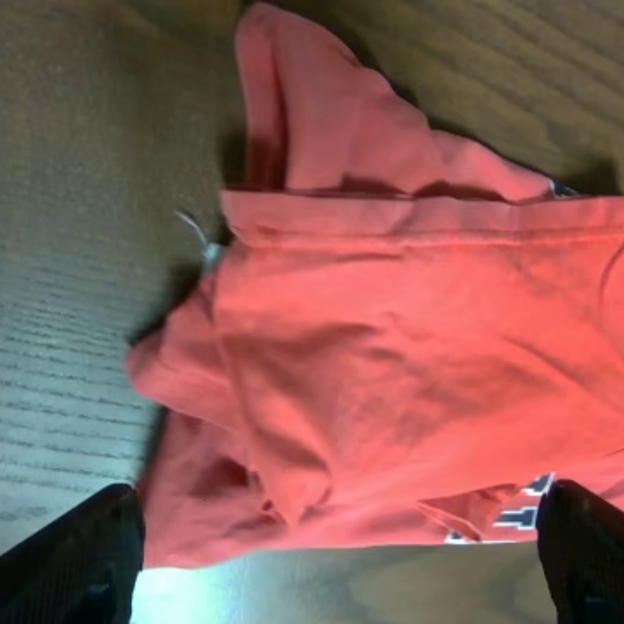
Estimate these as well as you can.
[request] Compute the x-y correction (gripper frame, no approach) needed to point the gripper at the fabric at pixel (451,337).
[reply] Right 4.6 centimeters, down 4.1 centimeters.
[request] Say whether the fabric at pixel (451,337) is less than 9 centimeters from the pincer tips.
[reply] No.
